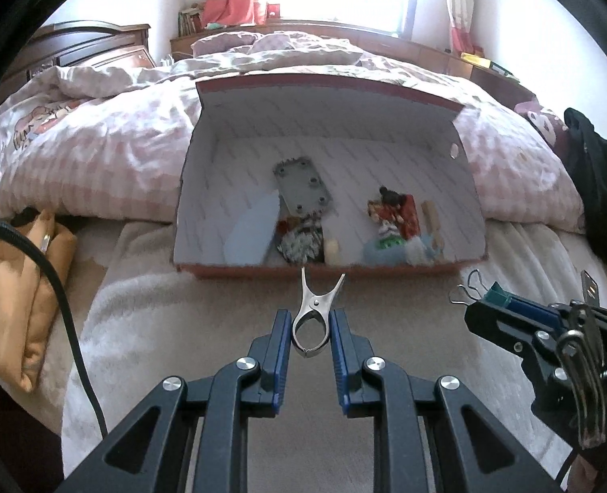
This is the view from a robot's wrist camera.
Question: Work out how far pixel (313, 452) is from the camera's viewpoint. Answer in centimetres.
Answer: 12.2 cm, roughly.

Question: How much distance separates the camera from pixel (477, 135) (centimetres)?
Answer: 28.2 cm or so.

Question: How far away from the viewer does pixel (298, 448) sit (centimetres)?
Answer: 12.4 cm or so.

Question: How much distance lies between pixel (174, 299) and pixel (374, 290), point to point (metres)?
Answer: Approximately 0.181 m.

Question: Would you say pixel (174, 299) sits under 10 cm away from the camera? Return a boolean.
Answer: false

